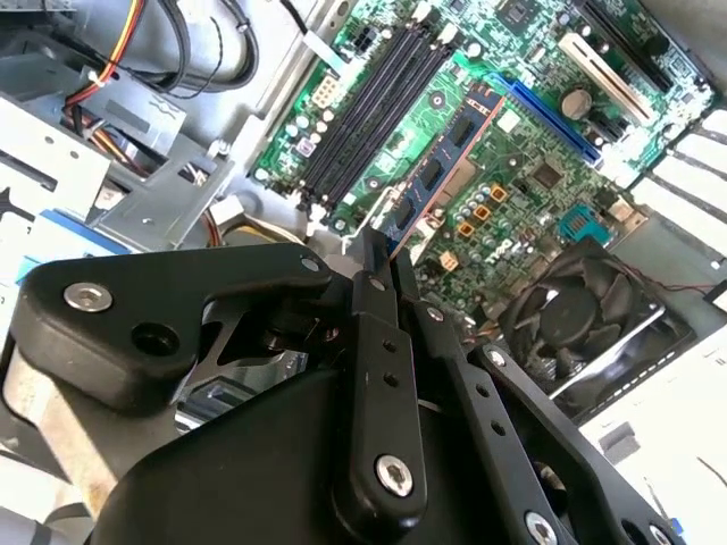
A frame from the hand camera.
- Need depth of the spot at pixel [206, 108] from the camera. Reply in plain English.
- The range from the camera to the spot at pixel [206, 108] is 325 mm.
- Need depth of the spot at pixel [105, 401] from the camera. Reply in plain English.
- The range from the camera to the spot at pixel [105, 401] is 66 mm.
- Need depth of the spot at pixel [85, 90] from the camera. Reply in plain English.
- The range from the camera to the spot at pixel [85, 90] is 261 mm.
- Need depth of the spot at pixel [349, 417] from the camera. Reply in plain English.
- The range from the camera to the spot at pixel [349, 417] is 73 mm.
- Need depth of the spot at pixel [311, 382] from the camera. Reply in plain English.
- The range from the camera to the spot at pixel [311, 382] is 83 mm.
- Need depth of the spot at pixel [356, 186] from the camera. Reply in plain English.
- The range from the camera to the spot at pixel [356, 186] is 345 mm.
